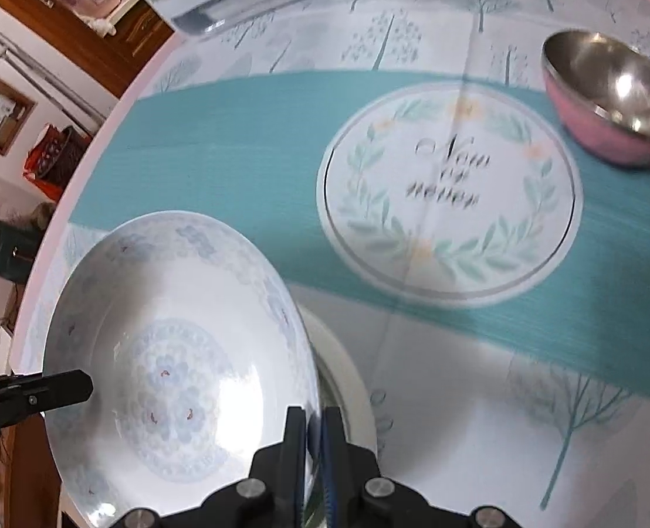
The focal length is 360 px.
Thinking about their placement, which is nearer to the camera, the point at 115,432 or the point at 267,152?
the point at 115,432

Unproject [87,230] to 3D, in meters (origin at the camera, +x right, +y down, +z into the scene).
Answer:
(-0.311, -0.058, 0.401)

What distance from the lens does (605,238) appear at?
192mm

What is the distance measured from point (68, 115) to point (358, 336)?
1628mm

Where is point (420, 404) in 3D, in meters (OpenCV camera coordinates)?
(0.059, 0.082, 0.198)

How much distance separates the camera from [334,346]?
0.21 m

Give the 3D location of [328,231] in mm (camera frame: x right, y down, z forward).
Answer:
(2, -24, 265)

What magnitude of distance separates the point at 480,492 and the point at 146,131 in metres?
0.54

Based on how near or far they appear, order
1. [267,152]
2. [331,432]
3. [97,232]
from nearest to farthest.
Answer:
[331,432]
[267,152]
[97,232]

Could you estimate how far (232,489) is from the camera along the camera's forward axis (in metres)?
0.07

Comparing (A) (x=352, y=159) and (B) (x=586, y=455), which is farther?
(A) (x=352, y=159)

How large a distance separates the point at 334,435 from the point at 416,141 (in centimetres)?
23.9

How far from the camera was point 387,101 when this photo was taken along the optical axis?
0.970 feet

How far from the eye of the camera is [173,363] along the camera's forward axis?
159 mm

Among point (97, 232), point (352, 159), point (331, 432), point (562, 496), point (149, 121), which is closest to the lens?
point (331, 432)

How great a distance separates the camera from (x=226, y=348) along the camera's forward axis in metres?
0.15

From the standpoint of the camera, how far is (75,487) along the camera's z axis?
0.13 meters

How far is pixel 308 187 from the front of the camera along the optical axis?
0.29 meters

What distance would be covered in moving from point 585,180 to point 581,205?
2.4 centimetres

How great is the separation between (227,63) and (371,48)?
200mm

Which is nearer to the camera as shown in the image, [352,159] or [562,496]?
[562,496]

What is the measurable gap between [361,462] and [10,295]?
1.88 metres

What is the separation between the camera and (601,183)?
8.09 inches
